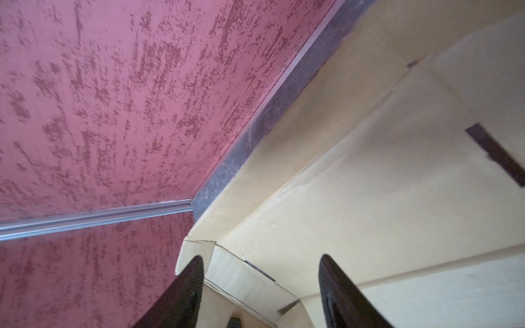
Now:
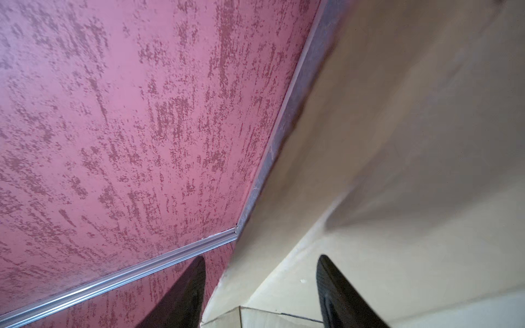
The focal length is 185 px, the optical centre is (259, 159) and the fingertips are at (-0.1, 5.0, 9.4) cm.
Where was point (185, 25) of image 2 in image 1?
out of view
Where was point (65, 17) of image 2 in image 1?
out of view
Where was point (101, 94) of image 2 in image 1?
[81, 4]
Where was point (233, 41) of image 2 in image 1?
[245, 8]
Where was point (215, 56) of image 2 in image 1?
[223, 15]
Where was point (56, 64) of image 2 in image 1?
out of view
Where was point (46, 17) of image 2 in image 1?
out of view
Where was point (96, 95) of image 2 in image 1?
[75, 3]
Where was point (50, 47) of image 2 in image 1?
out of view
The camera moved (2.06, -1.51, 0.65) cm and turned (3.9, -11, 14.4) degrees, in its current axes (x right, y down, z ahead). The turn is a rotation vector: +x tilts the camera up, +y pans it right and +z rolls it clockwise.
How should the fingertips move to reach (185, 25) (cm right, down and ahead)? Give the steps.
In image 1: out of view, so can't triangulate
Estimated depth ~ 21.4 cm
Right of the camera ~ -8.6 cm
Down from the camera ~ -14.6 cm
From the fingertips = (right, down, depth) - fingertips = (-8.6, -14.6, 21.4) - (-0.1, 5.0, 9.4) = (-8.5, -19.6, 12.0) cm
Between the fingers? no
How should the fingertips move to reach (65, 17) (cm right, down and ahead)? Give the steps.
In image 1: out of view, so can't triangulate
Estimated depth ~ 16.8 cm
Right of the camera ~ -17.8 cm
Down from the camera ~ -12.1 cm
From the fingertips = (right, down, depth) - fingertips = (-17.8, -12.1, 16.8) - (-0.1, 5.0, 9.4) = (-17.7, -17.1, 7.4) cm
Between the fingers? no
